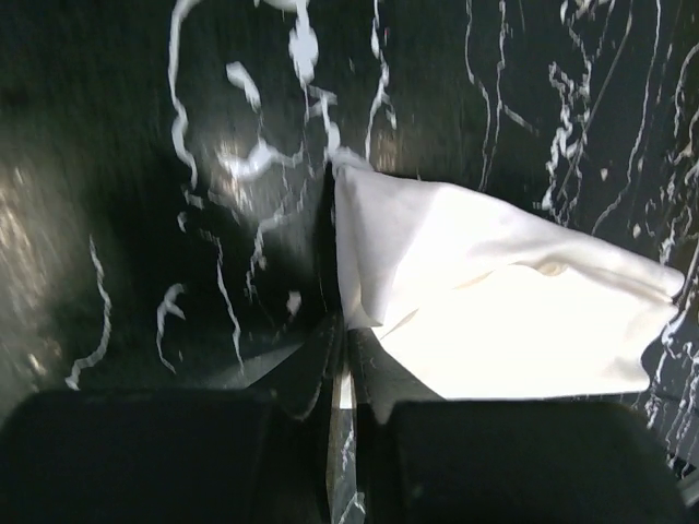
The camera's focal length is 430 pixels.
The camera sees point (56,205) at a depth of 10 cm.
Looking through the camera, point (495,126) is about 16 cm away.
Point (355,38) and point (335,283) sit about 8 cm from each other.
Between point (335,283) and point (355,38), the one lying at greater depth is point (335,283).
The z-distance from the camera to point (209,32) is 11 cm.
The z-distance from the camera to point (127,360) is 12 cm.
Judging by eye, point (216,104) is 11 cm from the camera.
